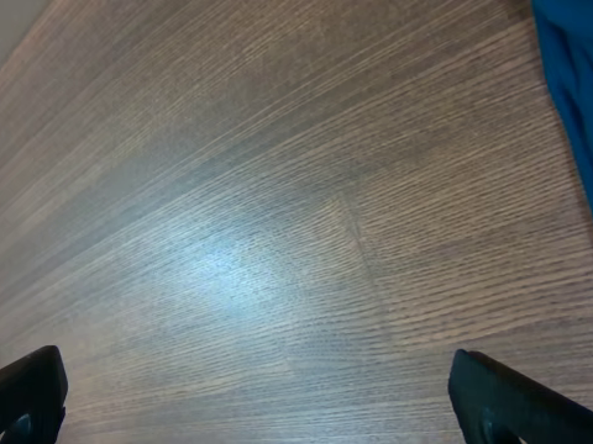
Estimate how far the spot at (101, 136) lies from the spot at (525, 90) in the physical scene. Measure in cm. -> 31.4cm.
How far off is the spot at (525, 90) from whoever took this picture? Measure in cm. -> 19.8cm.
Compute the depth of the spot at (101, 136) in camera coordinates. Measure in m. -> 0.339m.
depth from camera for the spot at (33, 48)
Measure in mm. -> 375mm.
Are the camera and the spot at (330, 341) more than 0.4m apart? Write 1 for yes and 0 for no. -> 0
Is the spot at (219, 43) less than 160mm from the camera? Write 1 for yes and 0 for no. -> 0
